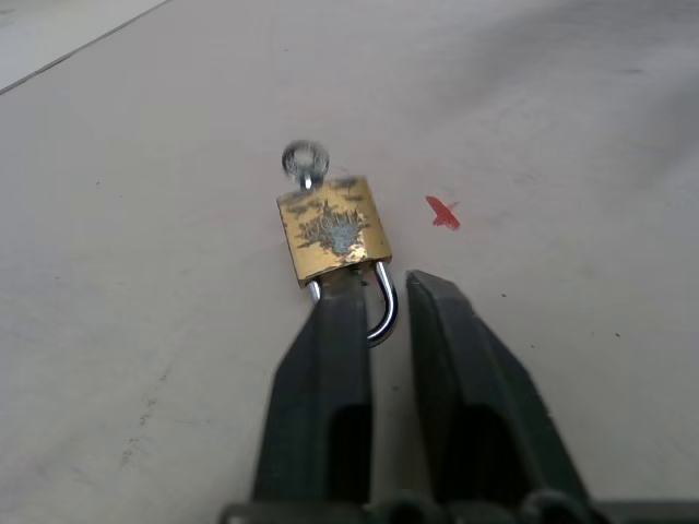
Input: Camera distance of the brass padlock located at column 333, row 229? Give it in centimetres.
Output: About 11.4 cm
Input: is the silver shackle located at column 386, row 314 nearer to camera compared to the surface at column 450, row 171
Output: Yes
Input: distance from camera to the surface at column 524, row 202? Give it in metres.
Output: About 0.141 m
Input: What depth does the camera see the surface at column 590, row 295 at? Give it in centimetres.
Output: About 11.7 cm
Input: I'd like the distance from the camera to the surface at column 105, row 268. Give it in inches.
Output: About 5.2 in
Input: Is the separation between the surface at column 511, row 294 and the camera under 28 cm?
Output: Yes
